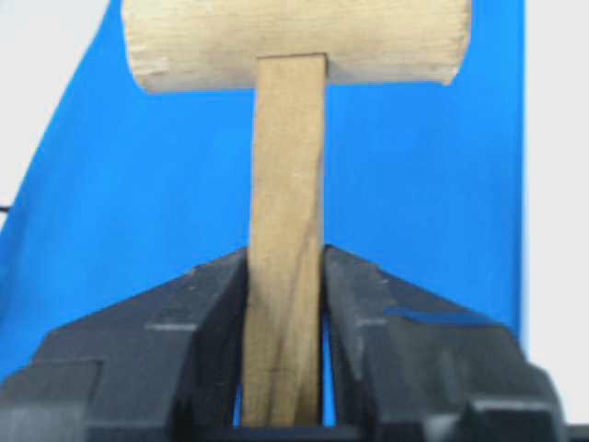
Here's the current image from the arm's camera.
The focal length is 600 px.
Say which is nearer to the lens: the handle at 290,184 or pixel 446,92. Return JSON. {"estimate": "handle at 290,184"}
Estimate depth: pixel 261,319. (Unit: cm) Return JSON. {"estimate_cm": 13.5}
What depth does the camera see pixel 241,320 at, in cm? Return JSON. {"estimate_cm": 12.8}
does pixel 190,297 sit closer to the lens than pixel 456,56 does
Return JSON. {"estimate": true}
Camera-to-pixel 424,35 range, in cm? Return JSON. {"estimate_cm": 14.5}
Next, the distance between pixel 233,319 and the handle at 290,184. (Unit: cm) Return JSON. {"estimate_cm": 4.0}
